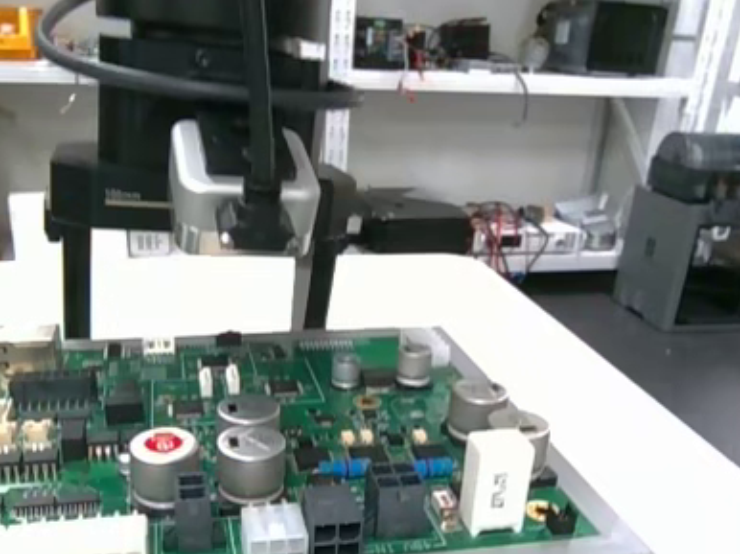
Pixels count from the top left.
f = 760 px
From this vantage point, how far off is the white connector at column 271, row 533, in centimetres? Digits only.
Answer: 18
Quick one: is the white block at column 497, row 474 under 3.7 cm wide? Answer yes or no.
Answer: Yes.
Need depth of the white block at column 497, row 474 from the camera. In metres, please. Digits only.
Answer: 0.19
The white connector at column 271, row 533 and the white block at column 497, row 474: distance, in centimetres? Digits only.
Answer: 6
